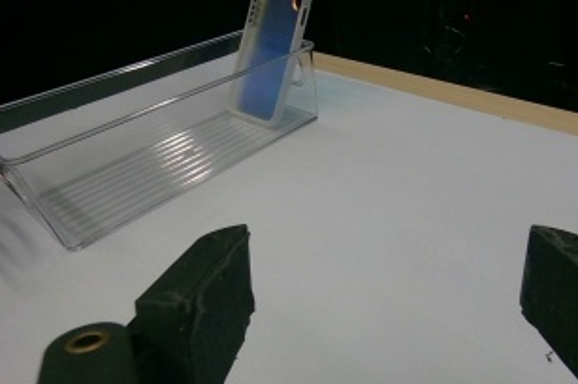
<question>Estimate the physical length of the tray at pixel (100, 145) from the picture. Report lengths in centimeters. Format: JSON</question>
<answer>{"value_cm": 25.5}</answer>
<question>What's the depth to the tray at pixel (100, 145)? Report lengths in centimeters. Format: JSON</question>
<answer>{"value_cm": 28.5}</answer>
